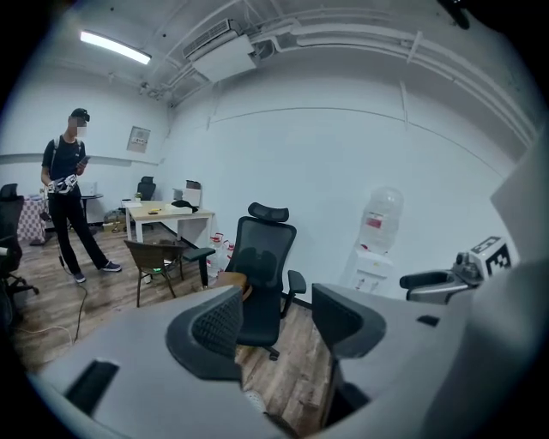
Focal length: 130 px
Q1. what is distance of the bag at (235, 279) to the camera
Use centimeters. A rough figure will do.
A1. The bag at (235, 279) sits about 86cm away.

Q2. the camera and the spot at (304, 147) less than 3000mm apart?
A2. yes

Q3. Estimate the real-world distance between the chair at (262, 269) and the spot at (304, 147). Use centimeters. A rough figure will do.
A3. Best guess: 124cm.

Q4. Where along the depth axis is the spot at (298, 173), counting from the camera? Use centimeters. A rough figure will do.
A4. Depth: 126cm.

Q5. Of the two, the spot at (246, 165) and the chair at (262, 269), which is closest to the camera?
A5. The chair at (262, 269) is nearer.

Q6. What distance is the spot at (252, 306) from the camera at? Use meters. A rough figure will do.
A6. 0.72m or so.

